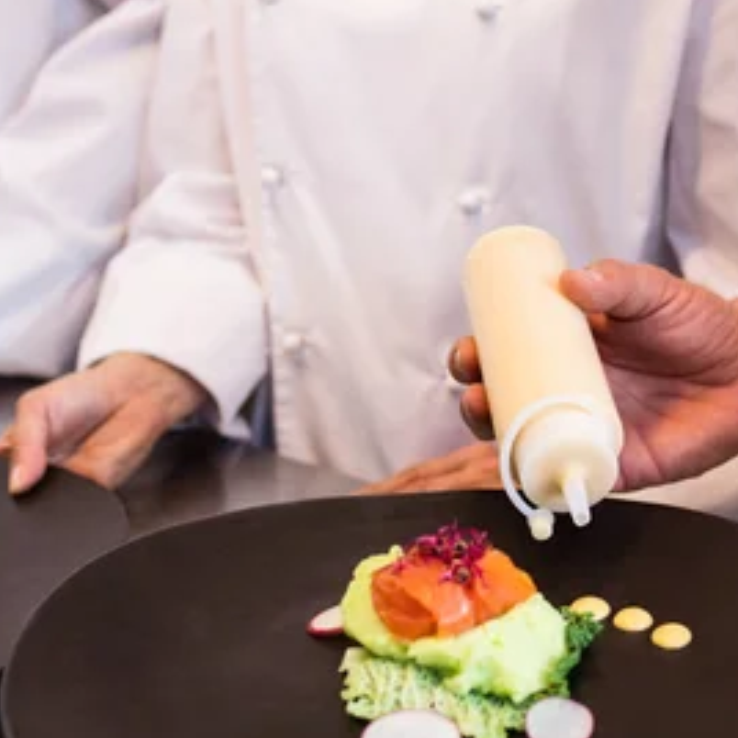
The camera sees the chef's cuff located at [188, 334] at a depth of 1273 millimeters.
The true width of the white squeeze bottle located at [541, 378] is 51 millimeters.
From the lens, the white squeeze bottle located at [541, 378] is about 910 millimeters away.
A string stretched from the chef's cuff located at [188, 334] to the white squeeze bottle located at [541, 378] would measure 421 millimeters.
